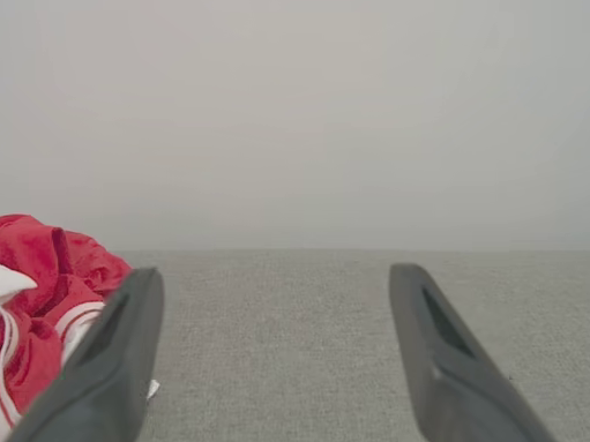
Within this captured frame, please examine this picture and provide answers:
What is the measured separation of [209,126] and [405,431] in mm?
335

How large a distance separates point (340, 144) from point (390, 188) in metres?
0.070

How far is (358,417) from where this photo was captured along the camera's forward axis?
0.297 meters

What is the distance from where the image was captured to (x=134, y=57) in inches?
19.53

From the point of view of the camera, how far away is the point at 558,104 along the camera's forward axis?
517 mm

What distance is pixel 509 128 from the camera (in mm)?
527

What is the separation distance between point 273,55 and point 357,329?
0.263 metres

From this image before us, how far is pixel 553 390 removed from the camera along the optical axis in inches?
11.96

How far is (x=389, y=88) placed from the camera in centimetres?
51.0

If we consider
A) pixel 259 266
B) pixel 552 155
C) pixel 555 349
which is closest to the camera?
pixel 555 349

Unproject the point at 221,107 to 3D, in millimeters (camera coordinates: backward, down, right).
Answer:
(-517, -105, -69)

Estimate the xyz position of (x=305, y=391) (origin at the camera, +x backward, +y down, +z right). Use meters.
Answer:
(-0.314, 0.093, 0.005)

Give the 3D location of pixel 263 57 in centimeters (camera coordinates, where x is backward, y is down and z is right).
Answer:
(-49.6, -14.6, -2.9)

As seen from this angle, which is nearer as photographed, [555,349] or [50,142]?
[555,349]

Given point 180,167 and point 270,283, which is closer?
point 270,283

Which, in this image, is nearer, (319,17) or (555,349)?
(555,349)

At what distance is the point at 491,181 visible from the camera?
1.816 feet

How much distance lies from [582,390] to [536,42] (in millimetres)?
316

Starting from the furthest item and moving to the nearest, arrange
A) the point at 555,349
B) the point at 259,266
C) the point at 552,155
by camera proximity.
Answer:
the point at 552,155, the point at 259,266, the point at 555,349

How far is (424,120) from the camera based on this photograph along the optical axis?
52.4 cm

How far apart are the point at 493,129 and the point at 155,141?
12.52 inches

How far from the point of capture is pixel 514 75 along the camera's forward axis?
0.505 m

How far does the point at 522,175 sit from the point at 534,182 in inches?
0.58
